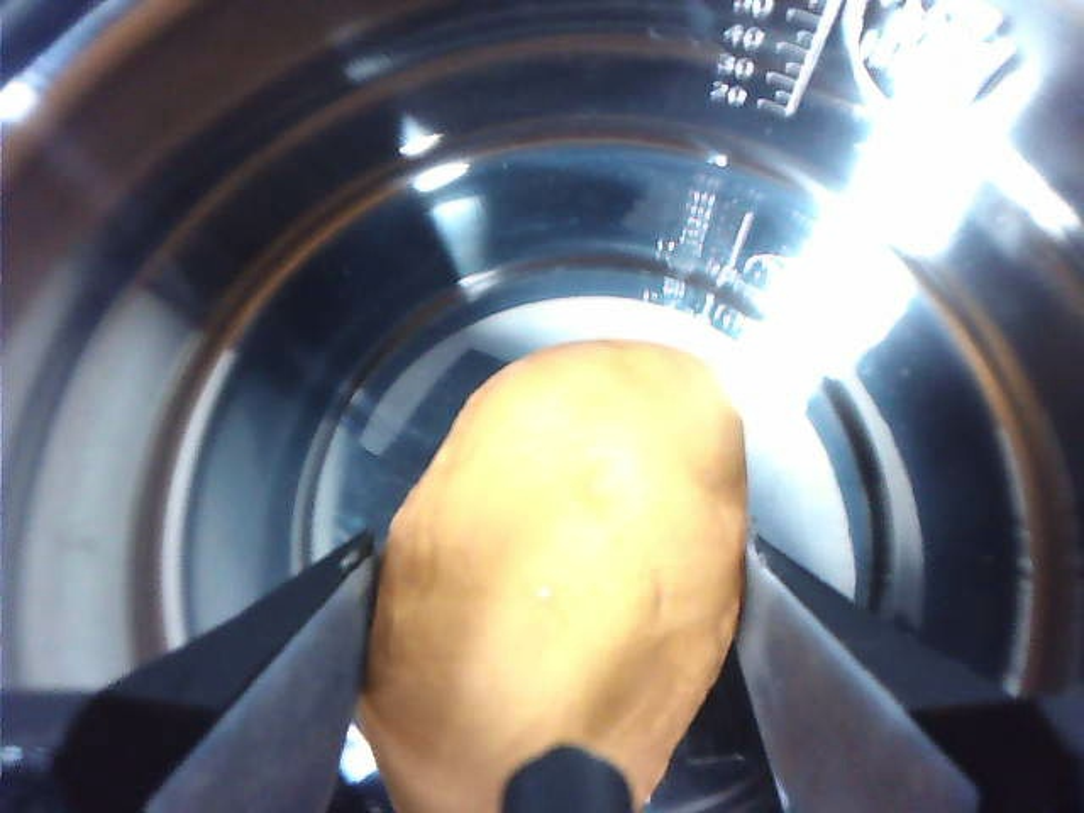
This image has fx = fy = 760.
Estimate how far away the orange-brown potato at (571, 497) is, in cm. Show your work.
Physical size ~ 6.3 cm
Endpoints: (534, 759), (594, 342)
Size in pixels = sqrt((594 - 534)**2 + (759 - 342)**2) = 421 px
Depth = focal length * physical size / size in pixels = 760 * 6.3 / 421 = 11.4 cm
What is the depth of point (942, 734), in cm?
8.0
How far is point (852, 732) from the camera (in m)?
0.098
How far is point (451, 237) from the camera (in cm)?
16.9
